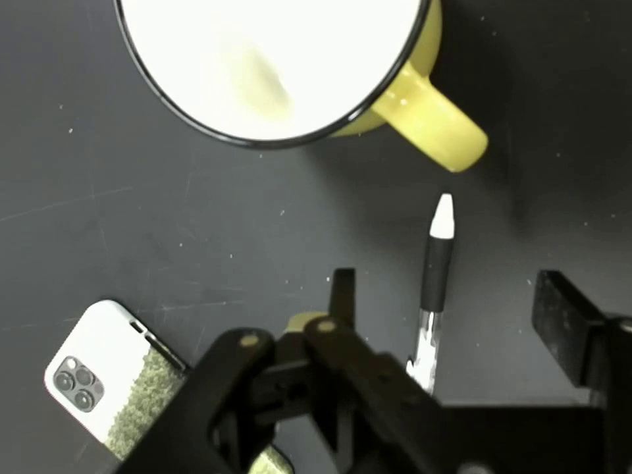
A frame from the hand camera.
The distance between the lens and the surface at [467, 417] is 0.08 m.
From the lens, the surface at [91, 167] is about 0.27 m away.
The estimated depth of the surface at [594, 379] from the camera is 0.12 m.
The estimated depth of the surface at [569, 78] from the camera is 0.19 m.
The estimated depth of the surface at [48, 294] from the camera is 0.30 m.
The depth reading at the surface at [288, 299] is 0.25 m.
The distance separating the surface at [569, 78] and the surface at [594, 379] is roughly 0.13 m.
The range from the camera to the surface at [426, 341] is 0.23 m.
